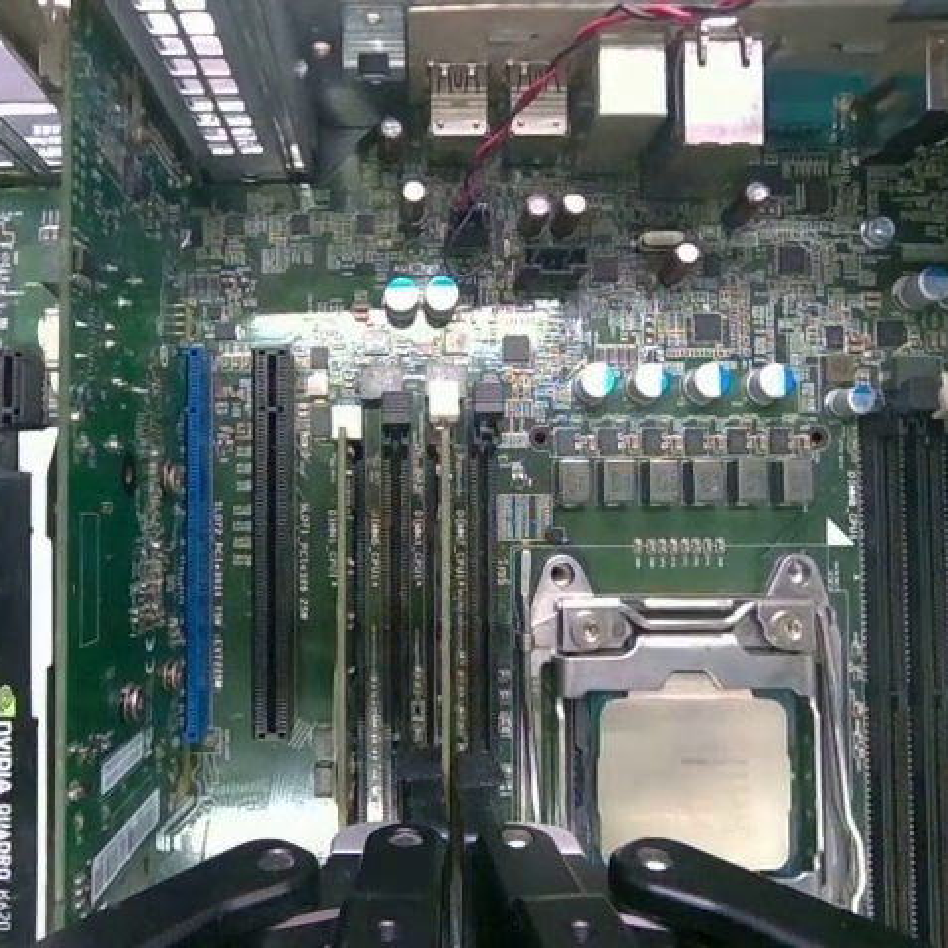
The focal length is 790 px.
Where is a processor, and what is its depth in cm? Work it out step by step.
Pixel: (696, 773)
Opposite edges: (597, 760), (793, 777)
Size in pixels = √((793 - 597)² + (777 - 760)²) = 197 px
Physical size ≈ 4.5 cm
Distance = focal length × physical size / size in pixels = 790 × 4.5 / 197 = 18.0 cm
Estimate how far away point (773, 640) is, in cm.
17.9
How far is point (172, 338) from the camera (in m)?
0.168
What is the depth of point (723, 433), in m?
0.186
